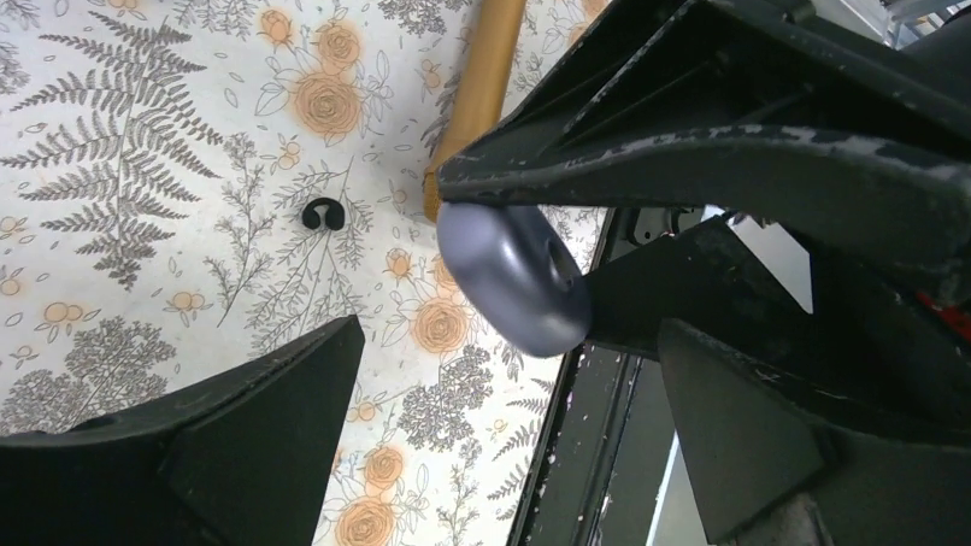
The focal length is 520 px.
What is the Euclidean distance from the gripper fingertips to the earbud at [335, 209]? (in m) 0.231 m
